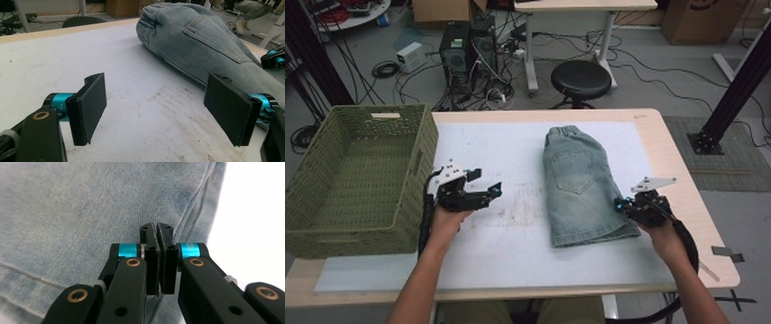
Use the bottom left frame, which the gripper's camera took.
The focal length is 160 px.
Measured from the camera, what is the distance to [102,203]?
15.5cm

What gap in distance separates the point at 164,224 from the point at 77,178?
0.373 feet

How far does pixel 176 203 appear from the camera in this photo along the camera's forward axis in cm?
14.1

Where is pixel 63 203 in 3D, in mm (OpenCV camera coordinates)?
(-77, -39, 160)

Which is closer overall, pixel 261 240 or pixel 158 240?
pixel 158 240

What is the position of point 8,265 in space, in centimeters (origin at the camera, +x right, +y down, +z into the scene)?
(-11.5, 1.9, 13.9)

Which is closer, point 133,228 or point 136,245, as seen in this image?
point 136,245

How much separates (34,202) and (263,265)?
0.707 feet

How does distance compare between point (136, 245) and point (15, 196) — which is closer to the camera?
point (136, 245)

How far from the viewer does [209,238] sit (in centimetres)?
13.6

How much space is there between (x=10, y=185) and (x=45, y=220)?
6.0 centimetres

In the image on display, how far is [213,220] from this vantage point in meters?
0.141

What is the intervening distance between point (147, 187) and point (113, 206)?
0.038 metres

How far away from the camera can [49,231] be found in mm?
149

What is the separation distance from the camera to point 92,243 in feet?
0.462

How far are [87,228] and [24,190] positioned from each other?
85mm

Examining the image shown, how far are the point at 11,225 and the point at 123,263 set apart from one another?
5.81 inches

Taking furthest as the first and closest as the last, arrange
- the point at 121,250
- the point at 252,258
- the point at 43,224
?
the point at 43,224 > the point at 252,258 > the point at 121,250

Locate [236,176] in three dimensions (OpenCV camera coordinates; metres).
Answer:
(0.101, -0.071, 0.176)

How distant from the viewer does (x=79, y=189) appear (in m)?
0.163

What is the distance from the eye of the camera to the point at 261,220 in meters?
0.151

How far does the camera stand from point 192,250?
89mm

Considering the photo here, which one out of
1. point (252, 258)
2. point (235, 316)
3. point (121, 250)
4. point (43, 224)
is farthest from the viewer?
point (43, 224)
